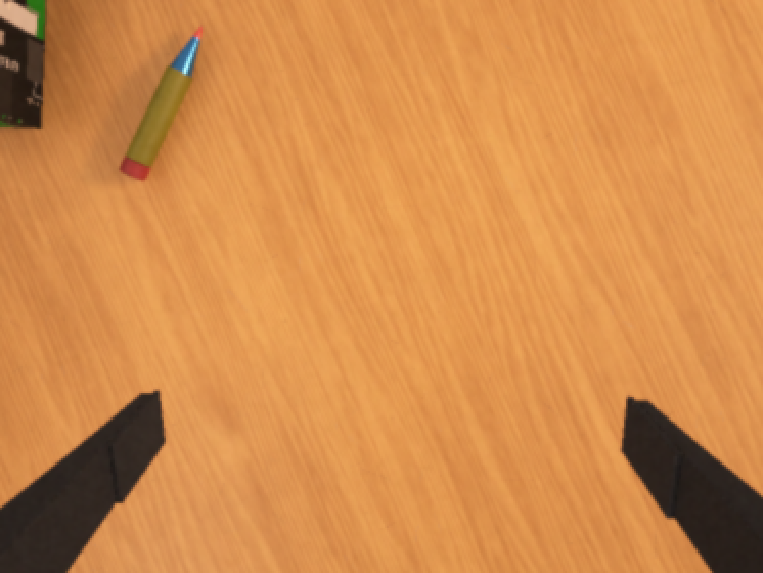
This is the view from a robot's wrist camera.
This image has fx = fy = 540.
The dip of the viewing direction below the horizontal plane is 84 degrees.
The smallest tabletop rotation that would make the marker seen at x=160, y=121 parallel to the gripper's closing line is 63 degrees.
